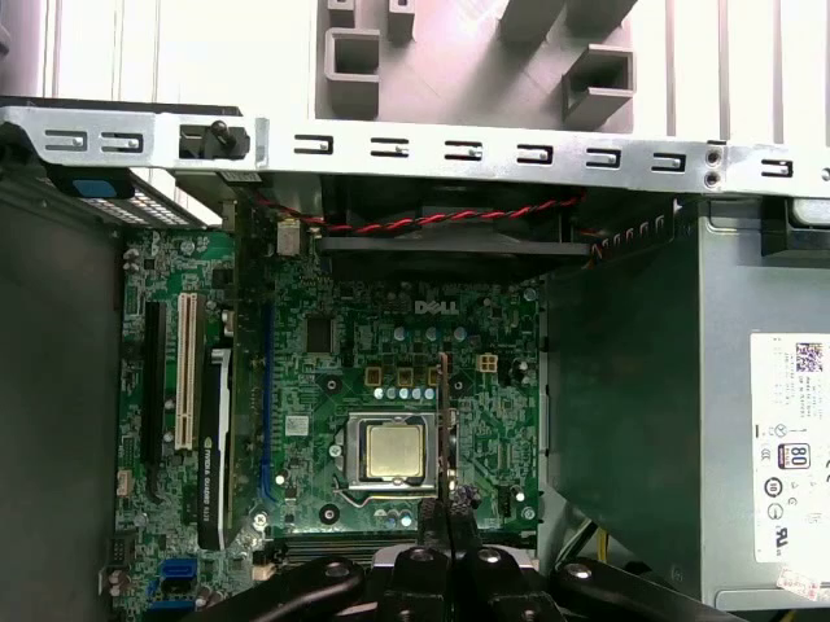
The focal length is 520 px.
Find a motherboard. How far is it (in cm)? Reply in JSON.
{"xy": [283, 415], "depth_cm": 30.0}
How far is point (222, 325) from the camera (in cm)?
29.2
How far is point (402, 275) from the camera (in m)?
0.26
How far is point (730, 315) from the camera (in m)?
0.18
